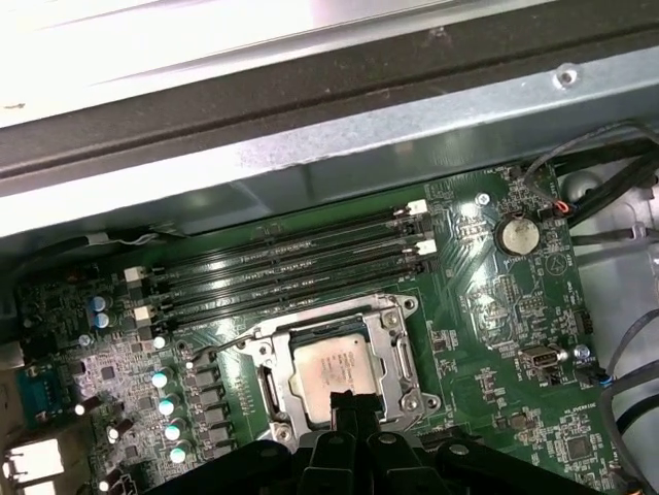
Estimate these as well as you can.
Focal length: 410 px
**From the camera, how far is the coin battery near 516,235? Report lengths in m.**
0.218 m

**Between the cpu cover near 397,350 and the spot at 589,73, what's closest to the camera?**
the spot at 589,73

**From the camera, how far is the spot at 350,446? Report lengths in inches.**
4.1 in

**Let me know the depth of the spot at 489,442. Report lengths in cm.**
22.4 cm

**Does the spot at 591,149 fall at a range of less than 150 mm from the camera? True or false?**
false

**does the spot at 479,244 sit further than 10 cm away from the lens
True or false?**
true

